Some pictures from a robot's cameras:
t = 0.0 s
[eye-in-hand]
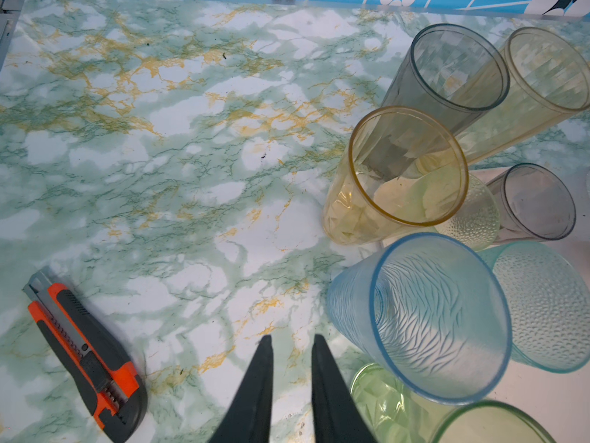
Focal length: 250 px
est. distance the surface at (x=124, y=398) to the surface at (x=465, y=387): 10.1in
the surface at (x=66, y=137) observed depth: 11.0in
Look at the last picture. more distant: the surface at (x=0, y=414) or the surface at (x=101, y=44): the surface at (x=101, y=44)
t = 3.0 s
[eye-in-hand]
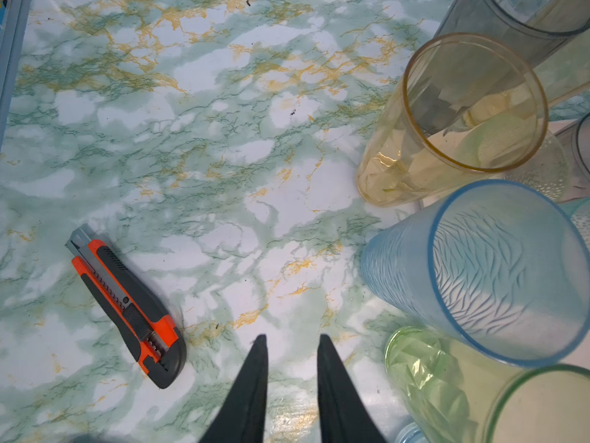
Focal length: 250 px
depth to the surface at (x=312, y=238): 10.3in
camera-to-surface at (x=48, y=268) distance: 9.6in
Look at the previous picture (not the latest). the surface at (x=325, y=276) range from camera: 11.0in
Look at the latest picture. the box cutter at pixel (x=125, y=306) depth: 9.2in
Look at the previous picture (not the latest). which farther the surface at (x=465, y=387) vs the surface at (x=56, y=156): the surface at (x=56, y=156)
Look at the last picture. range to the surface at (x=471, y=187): 5.1in
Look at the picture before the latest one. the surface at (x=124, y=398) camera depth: 8.7in
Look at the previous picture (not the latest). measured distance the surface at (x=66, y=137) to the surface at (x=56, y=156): 1.0in
